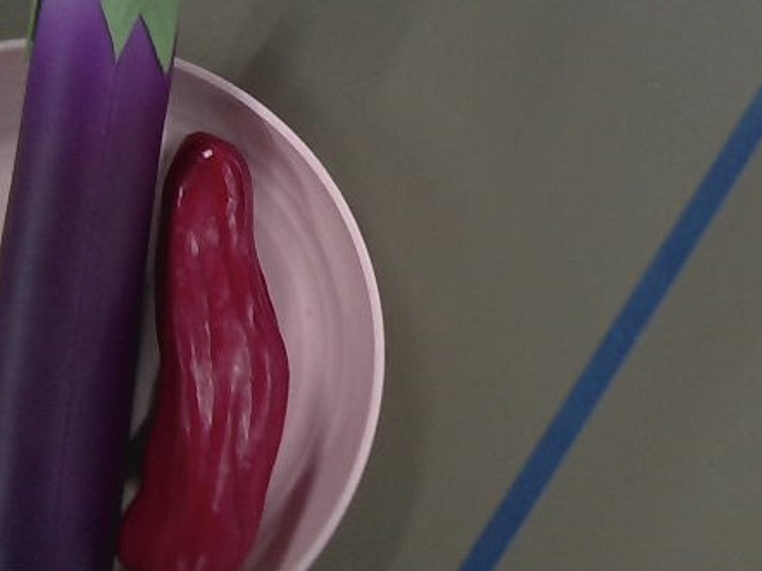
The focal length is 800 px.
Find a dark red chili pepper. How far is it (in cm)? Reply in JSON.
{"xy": [207, 370], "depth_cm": 24.7}
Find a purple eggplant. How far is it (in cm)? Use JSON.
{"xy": [69, 275], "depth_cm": 22.8}
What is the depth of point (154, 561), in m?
0.240
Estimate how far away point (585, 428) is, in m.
0.292
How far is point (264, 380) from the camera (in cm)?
25.3
